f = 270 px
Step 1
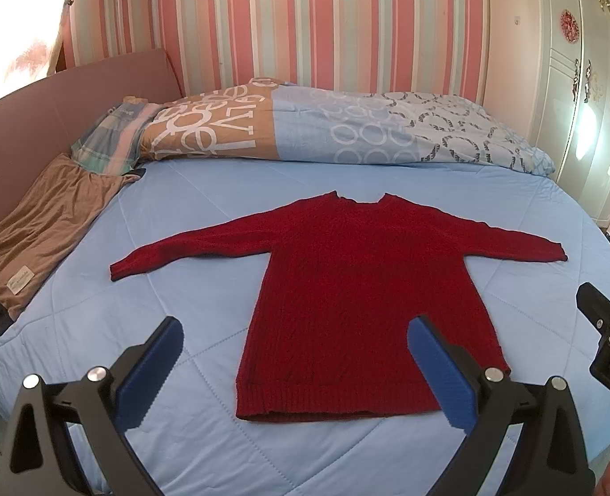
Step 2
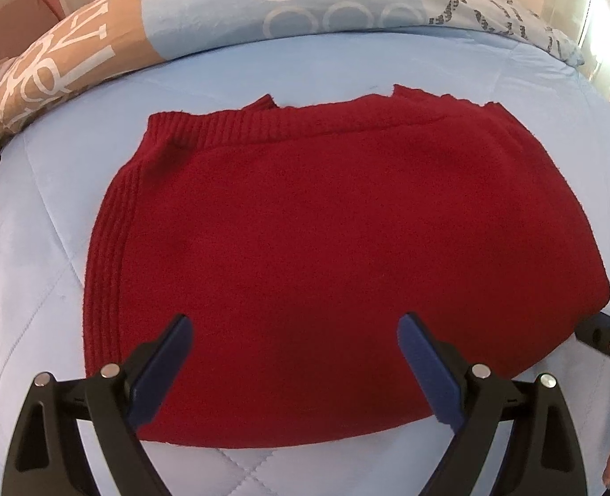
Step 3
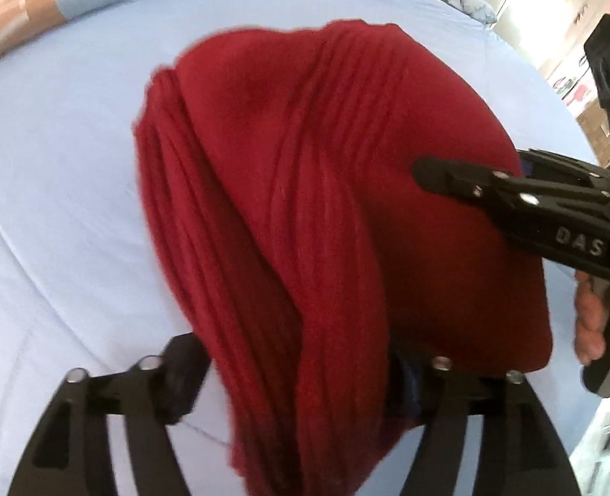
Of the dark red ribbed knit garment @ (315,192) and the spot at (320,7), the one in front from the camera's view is the dark red ribbed knit garment @ (315,192).
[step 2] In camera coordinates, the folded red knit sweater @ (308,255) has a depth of 159 millimeters.
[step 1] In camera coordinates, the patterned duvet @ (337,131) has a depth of 847 millimeters.
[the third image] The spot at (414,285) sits 94 millimeters from the camera.
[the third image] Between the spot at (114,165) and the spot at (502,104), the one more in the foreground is the spot at (114,165).
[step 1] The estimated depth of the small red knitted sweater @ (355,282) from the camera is 484 millimeters.
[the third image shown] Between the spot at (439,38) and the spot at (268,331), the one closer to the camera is the spot at (268,331).
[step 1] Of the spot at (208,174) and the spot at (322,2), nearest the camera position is the spot at (208,174).
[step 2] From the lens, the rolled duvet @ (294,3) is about 302 millimeters away.
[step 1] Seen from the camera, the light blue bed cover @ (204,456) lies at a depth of 259 millimeters.
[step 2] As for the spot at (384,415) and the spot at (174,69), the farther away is the spot at (174,69).
